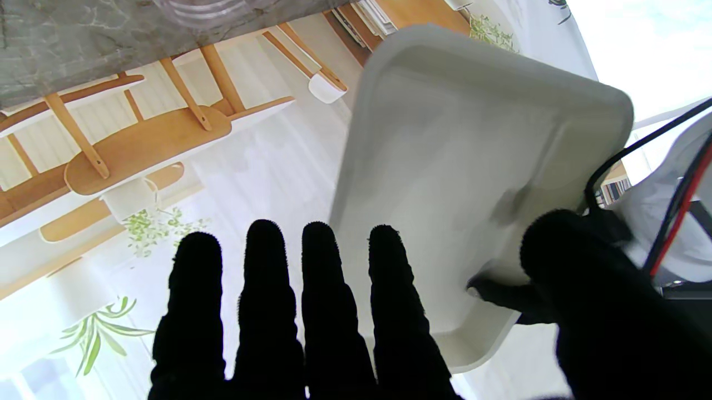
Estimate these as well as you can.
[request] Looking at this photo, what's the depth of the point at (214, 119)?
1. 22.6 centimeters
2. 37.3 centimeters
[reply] 2
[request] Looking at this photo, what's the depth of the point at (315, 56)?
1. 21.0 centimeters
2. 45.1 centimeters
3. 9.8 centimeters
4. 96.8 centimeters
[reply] 2
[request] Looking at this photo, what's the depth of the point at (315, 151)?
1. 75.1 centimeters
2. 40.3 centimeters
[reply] 2
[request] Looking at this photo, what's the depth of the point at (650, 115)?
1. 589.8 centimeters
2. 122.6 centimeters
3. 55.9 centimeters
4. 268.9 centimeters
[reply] 2
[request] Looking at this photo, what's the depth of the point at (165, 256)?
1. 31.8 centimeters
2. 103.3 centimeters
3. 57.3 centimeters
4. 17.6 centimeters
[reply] 1
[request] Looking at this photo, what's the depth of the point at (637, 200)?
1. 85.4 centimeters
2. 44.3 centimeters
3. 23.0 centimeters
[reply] 3
